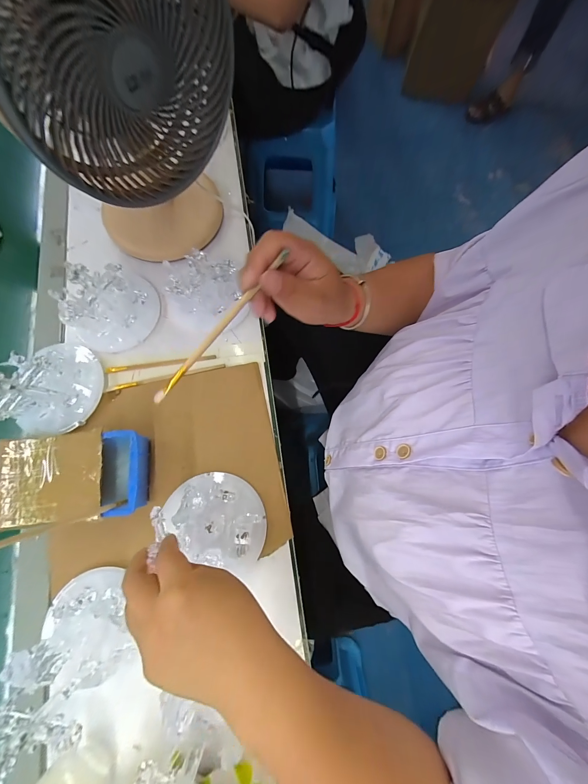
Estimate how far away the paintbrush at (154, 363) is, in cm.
43.0
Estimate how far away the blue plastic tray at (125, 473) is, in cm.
36.0
